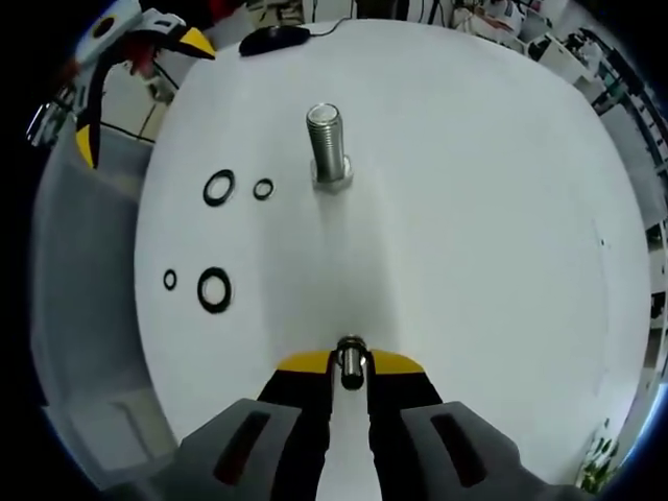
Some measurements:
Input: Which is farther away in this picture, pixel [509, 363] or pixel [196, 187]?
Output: pixel [196, 187]
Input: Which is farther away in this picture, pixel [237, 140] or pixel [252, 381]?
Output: pixel [237, 140]
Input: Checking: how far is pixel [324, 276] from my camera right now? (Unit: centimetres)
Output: 14.8
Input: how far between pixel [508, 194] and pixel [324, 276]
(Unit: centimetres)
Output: 17.9
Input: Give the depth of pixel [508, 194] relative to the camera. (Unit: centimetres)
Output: 15.5
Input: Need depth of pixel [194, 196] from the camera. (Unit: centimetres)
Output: 16.5
